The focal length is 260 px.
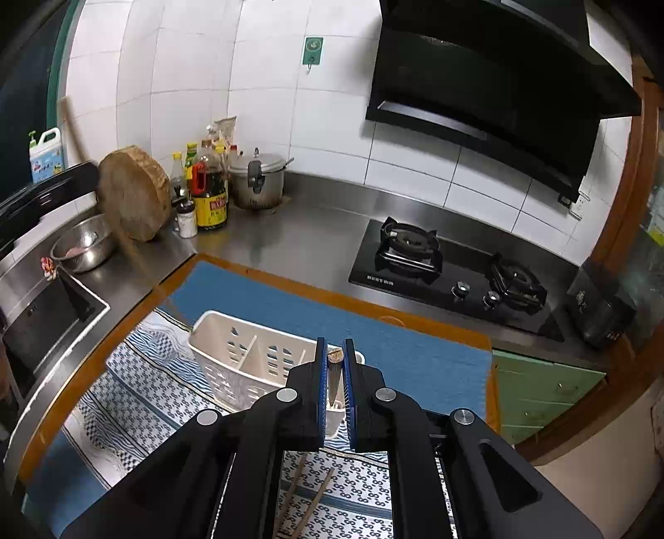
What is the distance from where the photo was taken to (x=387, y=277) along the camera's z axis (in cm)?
68.5

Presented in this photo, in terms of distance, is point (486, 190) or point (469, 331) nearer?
point (469, 331)

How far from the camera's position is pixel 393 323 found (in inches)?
21.08

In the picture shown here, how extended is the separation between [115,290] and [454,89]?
1161 millimetres

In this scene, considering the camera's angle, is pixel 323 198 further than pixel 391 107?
Yes

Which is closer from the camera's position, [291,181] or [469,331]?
[469,331]

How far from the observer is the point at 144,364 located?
344 mm

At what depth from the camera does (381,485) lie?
0.854 ft

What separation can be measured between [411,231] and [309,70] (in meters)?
0.733

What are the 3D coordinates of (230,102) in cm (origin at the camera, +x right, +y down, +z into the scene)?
(-44.0, -79.4, 85.8)

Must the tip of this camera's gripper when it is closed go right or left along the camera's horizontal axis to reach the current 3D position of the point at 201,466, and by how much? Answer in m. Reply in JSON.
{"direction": "left", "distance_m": 0.032}

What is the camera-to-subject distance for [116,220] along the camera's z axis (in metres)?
0.600

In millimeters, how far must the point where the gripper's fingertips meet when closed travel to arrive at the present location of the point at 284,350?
184

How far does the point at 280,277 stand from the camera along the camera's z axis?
0.608 meters

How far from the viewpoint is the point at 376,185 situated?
3.104 ft

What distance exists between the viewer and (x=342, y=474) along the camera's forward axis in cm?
27.1

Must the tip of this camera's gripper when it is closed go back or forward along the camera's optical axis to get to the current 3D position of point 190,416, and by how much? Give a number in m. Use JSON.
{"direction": "forward", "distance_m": 0.170}

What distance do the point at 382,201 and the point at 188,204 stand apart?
2.304ft

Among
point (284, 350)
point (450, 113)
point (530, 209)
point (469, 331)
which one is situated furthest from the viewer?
point (530, 209)

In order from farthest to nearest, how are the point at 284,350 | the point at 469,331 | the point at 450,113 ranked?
the point at 450,113
the point at 469,331
the point at 284,350

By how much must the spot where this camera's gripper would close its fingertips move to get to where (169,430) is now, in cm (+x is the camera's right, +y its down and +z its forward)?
(-23.8, 18.2, 14.5)

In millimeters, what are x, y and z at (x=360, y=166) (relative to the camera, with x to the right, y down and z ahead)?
(117, -449, 919)

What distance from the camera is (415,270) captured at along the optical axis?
28.91 inches

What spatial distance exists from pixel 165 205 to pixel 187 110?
1.404 ft

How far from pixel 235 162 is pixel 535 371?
4.092ft

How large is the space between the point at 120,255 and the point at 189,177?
35.0 centimetres

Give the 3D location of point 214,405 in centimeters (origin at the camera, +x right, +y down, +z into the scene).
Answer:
(-17.5, 18.5, 32.4)
